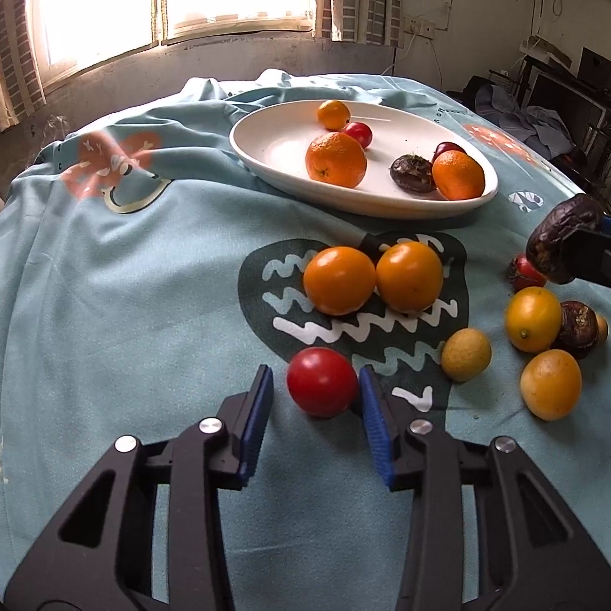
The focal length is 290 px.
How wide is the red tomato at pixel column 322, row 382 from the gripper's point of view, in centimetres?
I'd estimate 2.8 cm.
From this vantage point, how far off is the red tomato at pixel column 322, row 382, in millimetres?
Looks like 107 mm.
